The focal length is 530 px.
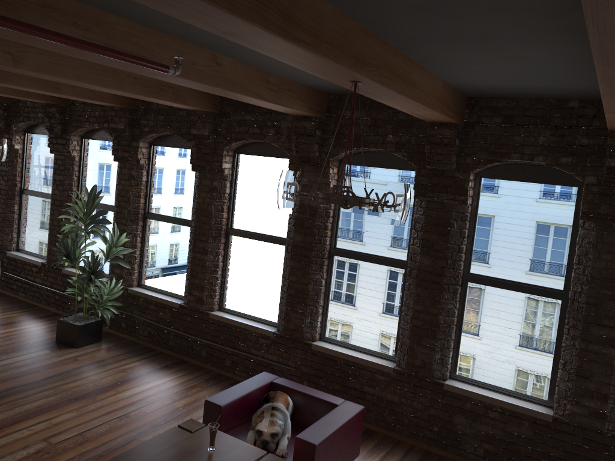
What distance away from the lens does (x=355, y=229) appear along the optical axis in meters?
5.75

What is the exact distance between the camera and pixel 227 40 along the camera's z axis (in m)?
3.64

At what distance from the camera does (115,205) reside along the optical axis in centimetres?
752

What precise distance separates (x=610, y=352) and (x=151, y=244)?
5537 millimetres

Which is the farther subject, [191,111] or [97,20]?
[191,111]

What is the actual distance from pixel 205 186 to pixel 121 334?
253 centimetres

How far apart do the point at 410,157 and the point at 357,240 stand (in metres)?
1.12

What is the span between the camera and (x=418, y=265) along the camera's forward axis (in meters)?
5.19

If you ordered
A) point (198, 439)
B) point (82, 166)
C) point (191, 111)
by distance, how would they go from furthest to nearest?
point (82, 166), point (191, 111), point (198, 439)

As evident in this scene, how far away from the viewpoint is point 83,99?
654 centimetres

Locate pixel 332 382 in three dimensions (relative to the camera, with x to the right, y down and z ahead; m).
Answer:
(0.27, 1.89, 5.69)

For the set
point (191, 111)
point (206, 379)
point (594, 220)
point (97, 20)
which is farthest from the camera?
point (191, 111)

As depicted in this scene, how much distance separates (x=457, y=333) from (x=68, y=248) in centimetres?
479

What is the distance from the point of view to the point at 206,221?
21.6ft

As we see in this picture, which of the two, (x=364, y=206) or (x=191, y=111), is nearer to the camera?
(x=364, y=206)

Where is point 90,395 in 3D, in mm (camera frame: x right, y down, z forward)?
(-2250, 1970, 5514)

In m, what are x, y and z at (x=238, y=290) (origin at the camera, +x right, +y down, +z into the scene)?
(-0.85, 1.05, 6.55)

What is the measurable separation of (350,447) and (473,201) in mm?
2478

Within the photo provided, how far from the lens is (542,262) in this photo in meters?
4.81

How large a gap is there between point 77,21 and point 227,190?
142 inches

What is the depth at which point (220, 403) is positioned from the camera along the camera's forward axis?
14.2 feet

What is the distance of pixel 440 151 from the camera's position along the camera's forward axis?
4853mm

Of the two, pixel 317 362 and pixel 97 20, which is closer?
pixel 97 20
